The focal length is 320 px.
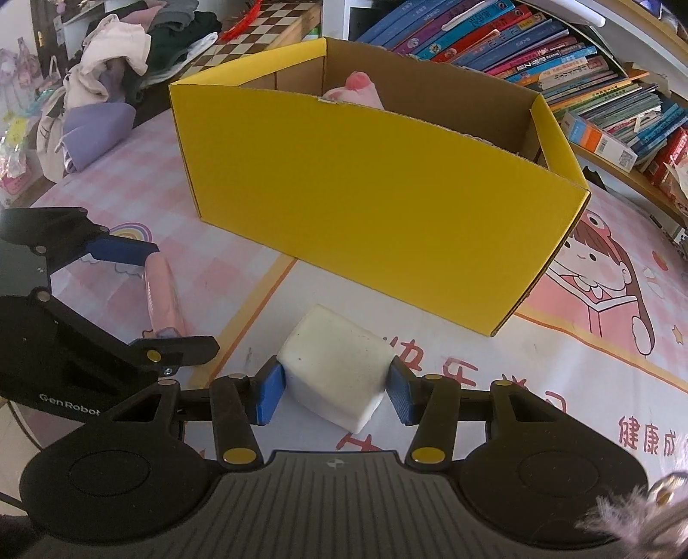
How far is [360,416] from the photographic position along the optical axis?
12.2 cm

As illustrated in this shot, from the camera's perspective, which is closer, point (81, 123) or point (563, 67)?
point (81, 123)

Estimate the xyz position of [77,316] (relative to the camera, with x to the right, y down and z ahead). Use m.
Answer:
(-0.115, 0.013, 0.110)

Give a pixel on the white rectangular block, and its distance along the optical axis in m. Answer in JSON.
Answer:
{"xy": [338, 366], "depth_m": 0.133}

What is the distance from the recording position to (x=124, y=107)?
31.4 centimetres

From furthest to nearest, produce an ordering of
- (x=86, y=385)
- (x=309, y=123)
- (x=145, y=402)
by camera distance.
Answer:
(x=309, y=123), (x=86, y=385), (x=145, y=402)

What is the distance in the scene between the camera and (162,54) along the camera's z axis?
0.377 m

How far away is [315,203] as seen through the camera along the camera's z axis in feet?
0.576

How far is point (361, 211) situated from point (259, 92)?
0.082m

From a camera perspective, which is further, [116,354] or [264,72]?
[264,72]

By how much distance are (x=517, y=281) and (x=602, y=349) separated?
13.4cm

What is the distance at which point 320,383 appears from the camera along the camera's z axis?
0.128 metres

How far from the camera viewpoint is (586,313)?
0.680ft

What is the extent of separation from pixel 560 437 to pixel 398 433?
112mm

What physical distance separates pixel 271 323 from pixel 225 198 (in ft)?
0.308

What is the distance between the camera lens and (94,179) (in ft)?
0.962

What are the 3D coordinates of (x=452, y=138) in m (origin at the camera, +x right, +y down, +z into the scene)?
(0.048, -0.060, 0.114)

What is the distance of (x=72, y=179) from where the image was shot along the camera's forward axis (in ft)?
0.981
